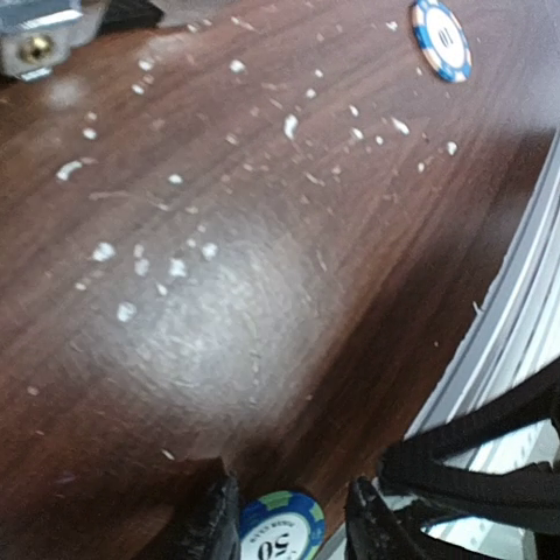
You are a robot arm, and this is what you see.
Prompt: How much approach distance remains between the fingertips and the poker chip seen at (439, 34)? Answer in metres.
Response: 0.100

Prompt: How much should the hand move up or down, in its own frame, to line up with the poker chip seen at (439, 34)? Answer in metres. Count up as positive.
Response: 0.130

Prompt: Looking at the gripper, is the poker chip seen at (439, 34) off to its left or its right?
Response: right

